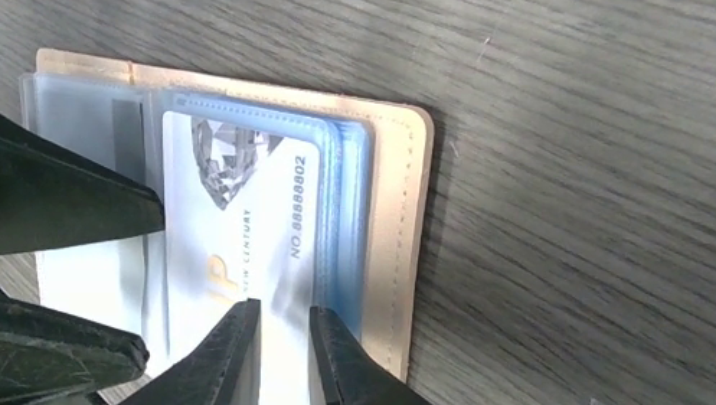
how far away is point (190, 170) from the tabletop @ (657, 117)
I'd say 11.2 cm.
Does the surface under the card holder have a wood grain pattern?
Yes, the surface has a grayish-brown wood grain pattern.
Quick check: how far is point (98, 232) from point (551, 75)?
13.2 cm
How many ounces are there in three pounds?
There are 48 ounces in three pounds.
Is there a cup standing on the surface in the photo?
No, there isn't
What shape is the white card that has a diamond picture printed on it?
Rectangle with rounded corners
What is the depth value of point (628, 342)?
Its depth is about 11.8 cm.
